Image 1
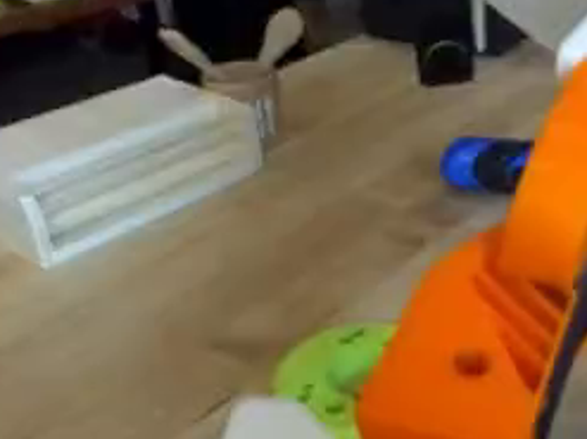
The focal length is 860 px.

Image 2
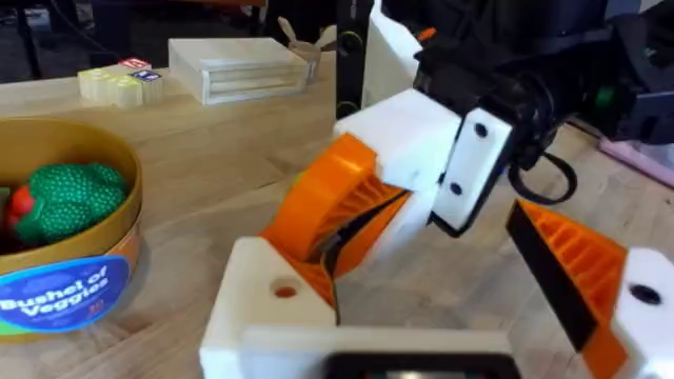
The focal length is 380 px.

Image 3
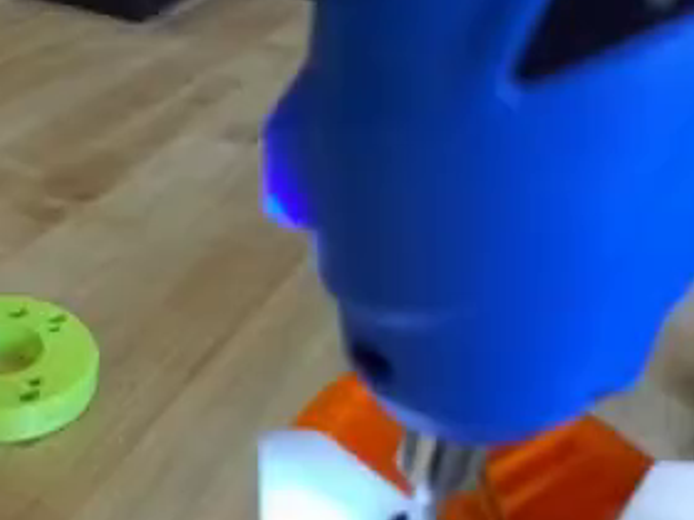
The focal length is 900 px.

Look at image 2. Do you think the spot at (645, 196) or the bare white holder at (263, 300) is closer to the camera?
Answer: the bare white holder at (263, 300)
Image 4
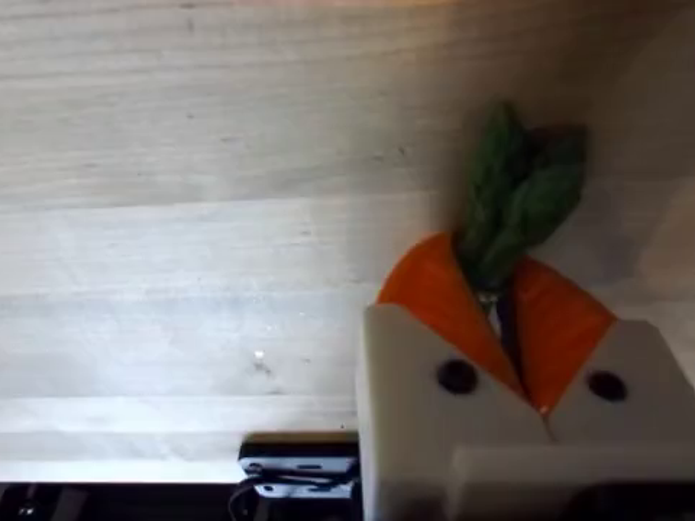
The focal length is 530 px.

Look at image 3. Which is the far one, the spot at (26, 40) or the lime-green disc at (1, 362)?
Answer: the spot at (26, 40)
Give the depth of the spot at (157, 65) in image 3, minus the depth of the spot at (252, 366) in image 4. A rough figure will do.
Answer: 53 cm
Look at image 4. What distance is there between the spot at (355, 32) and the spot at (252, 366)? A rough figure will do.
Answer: about 16 cm
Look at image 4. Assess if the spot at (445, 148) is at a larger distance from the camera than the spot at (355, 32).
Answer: yes
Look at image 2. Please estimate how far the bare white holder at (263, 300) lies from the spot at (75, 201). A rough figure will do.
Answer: about 18 cm
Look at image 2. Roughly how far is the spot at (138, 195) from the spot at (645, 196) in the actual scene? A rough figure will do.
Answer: about 78 cm
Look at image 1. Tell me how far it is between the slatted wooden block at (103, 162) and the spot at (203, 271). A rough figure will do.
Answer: about 11 cm
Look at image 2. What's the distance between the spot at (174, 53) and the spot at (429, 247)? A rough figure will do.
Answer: about 46 cm
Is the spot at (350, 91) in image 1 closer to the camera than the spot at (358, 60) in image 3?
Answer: no
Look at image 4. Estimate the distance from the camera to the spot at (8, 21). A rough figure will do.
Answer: about 14 cm
